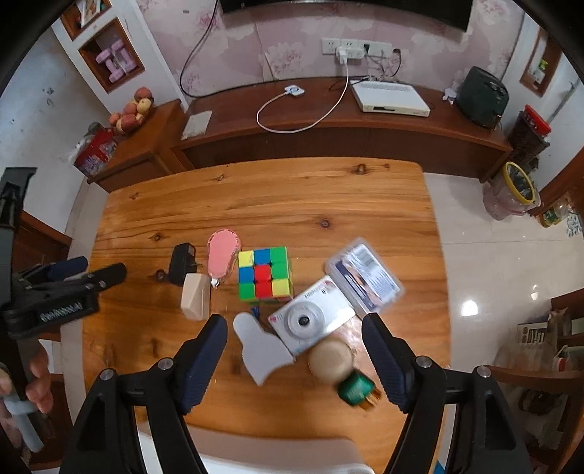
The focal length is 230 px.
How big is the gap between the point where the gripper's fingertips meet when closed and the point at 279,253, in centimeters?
11.3

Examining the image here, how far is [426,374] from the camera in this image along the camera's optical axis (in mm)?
63

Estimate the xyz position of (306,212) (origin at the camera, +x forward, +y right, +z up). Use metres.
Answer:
(0.303, 0.015, 0.062)

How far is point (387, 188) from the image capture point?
30.4 cm

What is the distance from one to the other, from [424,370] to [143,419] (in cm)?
39.5

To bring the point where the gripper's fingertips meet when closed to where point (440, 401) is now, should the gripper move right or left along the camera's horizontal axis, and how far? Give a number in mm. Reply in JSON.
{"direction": "right", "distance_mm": 44}

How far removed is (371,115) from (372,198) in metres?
0.663

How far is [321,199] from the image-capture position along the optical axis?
0.307 m

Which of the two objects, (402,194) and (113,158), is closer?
(402,194)

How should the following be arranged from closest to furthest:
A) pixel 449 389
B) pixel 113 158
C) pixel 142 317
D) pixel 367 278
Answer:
pixel 449 389 < pixel 367 278 < pixel 142 317 < pixel 113 158

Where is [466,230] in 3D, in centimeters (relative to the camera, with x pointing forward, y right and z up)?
(91.0, 88.1, 13.8)

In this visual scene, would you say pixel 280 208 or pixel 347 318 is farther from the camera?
pixel 280 208

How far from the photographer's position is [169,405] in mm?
45

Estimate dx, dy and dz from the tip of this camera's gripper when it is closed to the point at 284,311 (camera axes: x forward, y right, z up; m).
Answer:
(0.117, -0.013, -0.024)

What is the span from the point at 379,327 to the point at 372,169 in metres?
0.291

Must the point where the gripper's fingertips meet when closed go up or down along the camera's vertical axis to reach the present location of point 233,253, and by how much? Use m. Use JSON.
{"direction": "up", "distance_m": 0.041}

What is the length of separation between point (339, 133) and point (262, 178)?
63.4 centimetres

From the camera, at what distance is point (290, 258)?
0.286 m

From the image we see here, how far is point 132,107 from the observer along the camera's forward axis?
0.626m

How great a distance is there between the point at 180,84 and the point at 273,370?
4.169ft

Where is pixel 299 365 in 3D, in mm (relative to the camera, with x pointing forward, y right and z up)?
(245, 4, -128)

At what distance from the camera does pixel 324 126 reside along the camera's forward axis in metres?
0.753

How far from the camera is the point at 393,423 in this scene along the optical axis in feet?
0.680

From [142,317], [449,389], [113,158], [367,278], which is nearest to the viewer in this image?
[449,389]

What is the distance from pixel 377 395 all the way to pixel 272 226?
9.75 inches

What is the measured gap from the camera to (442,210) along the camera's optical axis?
957 mm

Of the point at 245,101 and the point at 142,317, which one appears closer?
the point at 142,317
